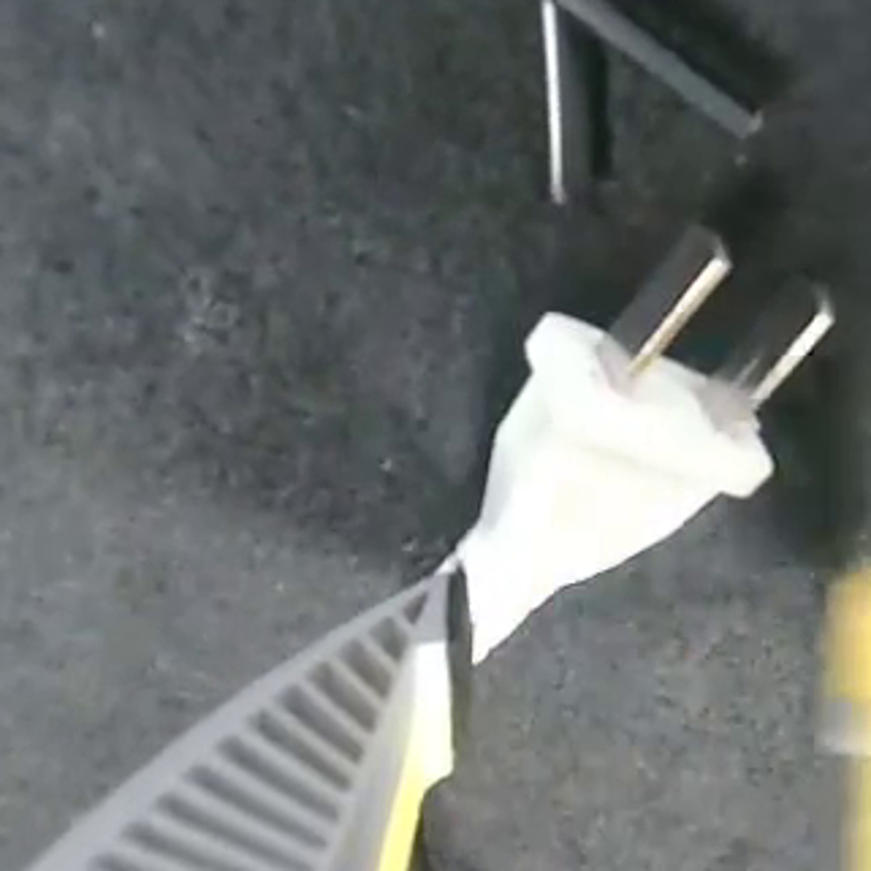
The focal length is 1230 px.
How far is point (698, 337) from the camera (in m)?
0.115
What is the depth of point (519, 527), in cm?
11.3
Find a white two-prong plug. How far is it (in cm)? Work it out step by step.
Location: (617, 440)
Opposite edges: (551, 316), (680, 526)
Span in the image = √((680 - 551)² + (526 - 316)²) = 246 px
Actual span ≈ 2.3 cm
Distance = focal length · actual span / span in the image = 1230 · 2.3 / 246 = 11.5 cm
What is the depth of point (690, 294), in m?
0.109
